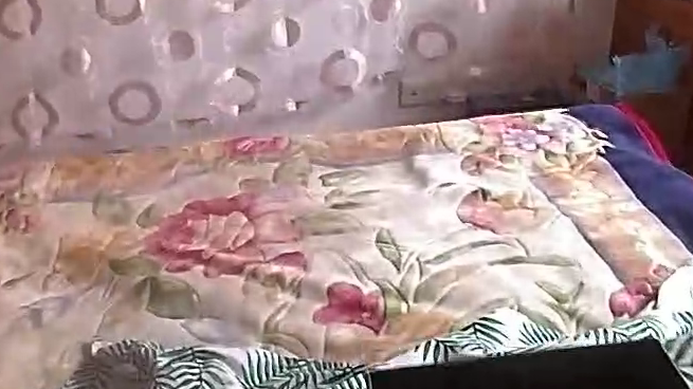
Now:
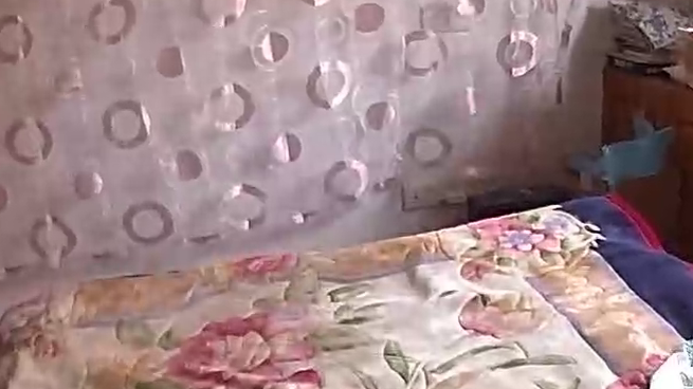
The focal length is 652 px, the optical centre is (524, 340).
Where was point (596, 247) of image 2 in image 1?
[603, 154]
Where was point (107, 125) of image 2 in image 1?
[100, 0]
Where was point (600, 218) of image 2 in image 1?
[608, 126]
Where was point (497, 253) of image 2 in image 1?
[500, 149]
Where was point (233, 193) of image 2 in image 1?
[225, 77]
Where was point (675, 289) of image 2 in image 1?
[684, 203]
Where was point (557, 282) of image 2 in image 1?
[561, 184]
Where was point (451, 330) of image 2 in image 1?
[448, 222]
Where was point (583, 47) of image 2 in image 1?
out of view
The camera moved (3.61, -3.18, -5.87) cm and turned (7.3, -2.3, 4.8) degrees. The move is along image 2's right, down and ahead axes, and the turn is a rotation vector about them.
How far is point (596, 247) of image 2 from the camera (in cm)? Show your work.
In image 1: (603, 154)
Lens distortion: too large to triangulate
Estimated depth ≈ 139.6 cm
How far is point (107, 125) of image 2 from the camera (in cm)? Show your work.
In image 1: (100, 0)
Lens distortion: too large to triangulate
Estimated depth ≈ 157.5 cm
